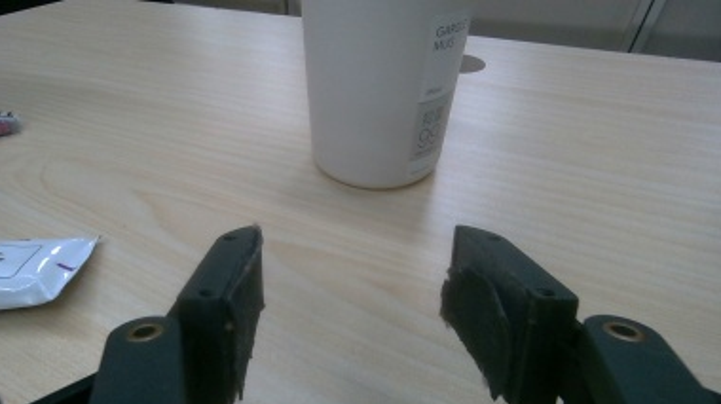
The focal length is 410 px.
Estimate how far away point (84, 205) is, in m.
0.208
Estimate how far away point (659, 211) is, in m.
0.195
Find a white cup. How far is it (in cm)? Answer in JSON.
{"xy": [384, 44], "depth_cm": 16.0}
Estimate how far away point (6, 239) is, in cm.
18.9
